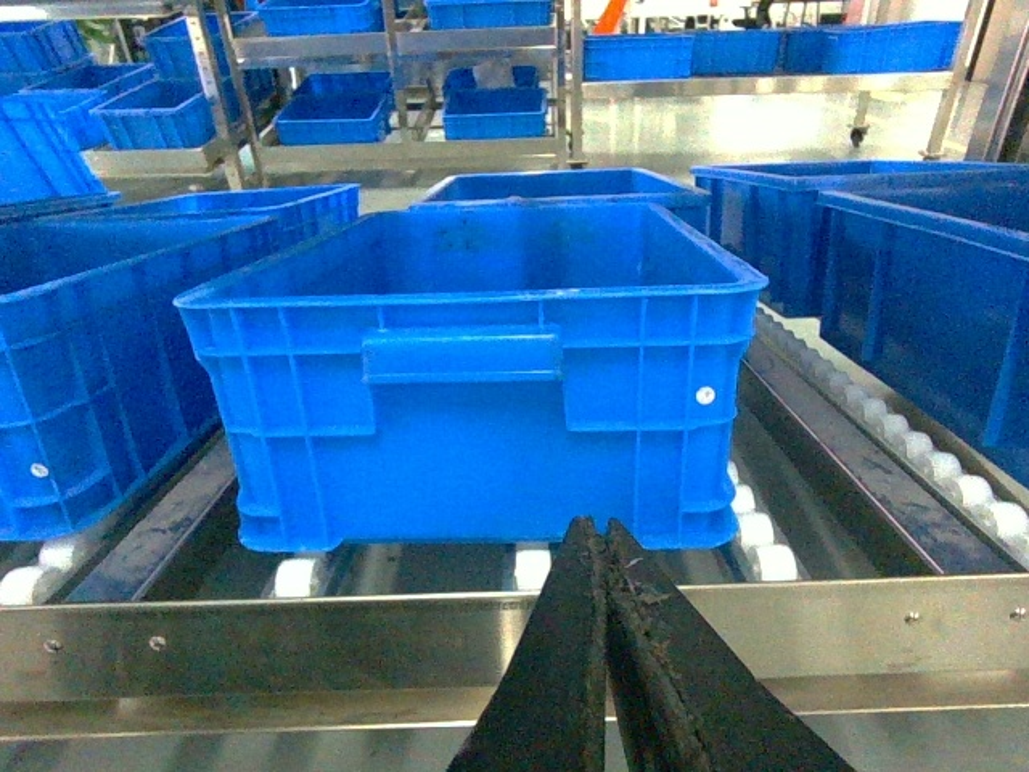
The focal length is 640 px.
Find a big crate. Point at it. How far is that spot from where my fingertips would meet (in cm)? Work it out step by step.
Where the fingertips would meet: at (583, 544), depth ≈ 10.1 cm
Big crate: at (438, 373), depth ≈ 33.5 cm
Ahead = object depth - fingertip depth = 33.5 - 10.1 = 23.4 cm
Right of the fingertips ≈ -5.5 cm
Down from the fingertips ≈ -3.6 cm
Distance = sqrt(ahead^2 + right^2 + down^2) = sqrt(23.4^2 + (-5.5)^2 + (-3.6)^2) = 24.3 cm
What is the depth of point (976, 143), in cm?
103.9
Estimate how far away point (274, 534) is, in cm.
39.9
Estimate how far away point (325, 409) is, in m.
0.363
